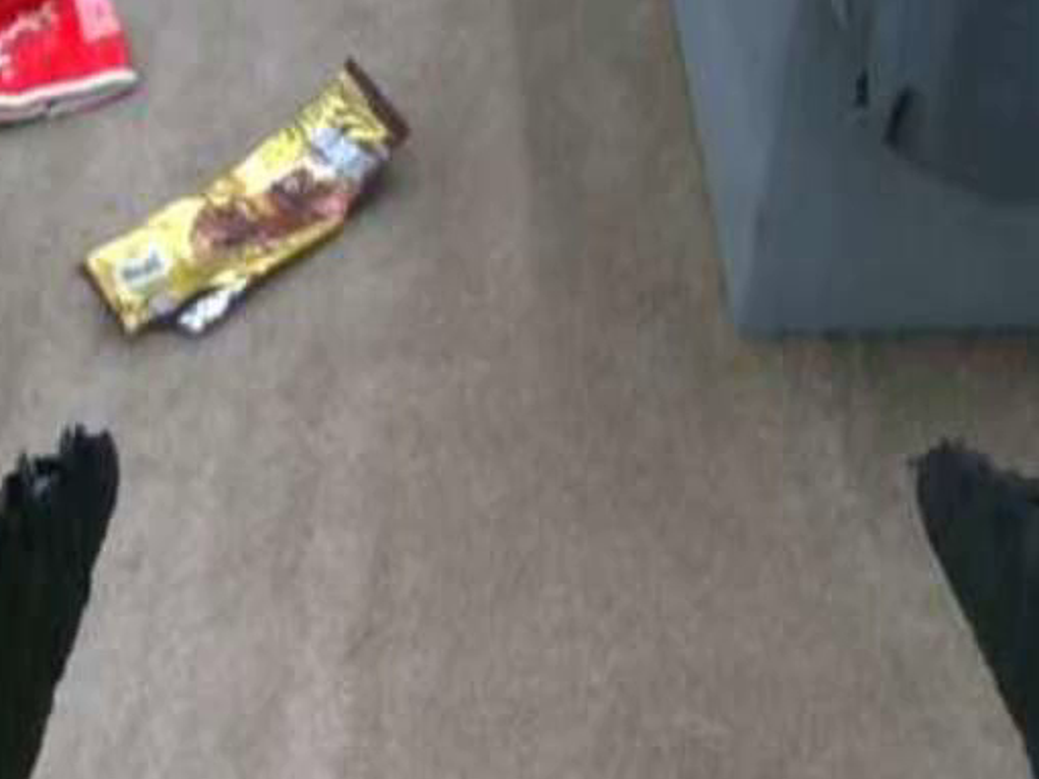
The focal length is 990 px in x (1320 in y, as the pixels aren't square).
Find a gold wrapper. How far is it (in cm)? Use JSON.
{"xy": [200, 253], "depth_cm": 59.6}
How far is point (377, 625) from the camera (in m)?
0.476
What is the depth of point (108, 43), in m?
0.704
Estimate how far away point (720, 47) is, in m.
0.538
